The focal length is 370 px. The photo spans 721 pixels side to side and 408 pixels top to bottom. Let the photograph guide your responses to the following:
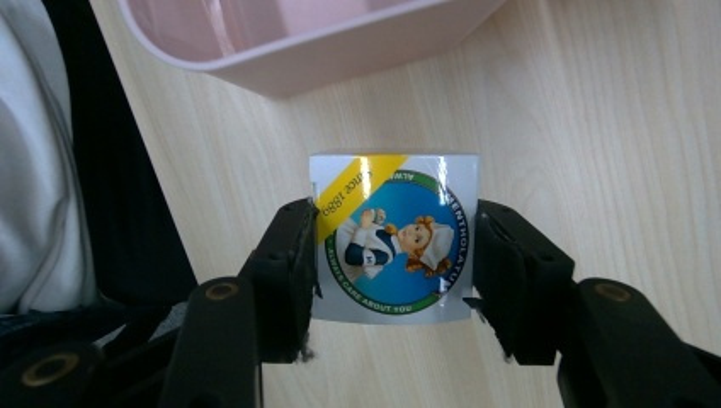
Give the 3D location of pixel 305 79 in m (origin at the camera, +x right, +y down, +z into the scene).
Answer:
(-0.030, -0.068, 0.200)

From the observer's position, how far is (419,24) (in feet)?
0.473

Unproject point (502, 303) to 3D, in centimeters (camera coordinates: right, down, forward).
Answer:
(3.1, 2.2, 8.0)

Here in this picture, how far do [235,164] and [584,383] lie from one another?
24.0 cm

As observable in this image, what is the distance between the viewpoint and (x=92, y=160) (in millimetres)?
316

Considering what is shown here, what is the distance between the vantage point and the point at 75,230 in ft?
0.981

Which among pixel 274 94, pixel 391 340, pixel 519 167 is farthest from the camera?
pixel 391 340

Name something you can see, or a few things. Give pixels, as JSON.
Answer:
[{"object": "small box", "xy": [391, 238]}]

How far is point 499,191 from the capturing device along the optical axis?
0.851 ft

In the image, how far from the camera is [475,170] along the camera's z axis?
0.297ft

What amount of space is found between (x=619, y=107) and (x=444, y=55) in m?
0.125

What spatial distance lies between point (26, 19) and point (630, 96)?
0.427 m

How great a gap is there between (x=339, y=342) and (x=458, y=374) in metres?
0.096

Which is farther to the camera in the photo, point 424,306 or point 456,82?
point 456,82

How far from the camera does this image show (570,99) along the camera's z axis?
0.815 ft

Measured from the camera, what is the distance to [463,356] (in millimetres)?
282

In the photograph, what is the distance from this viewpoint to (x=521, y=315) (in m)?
0.073

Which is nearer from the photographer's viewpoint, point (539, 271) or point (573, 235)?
point (539, 271)
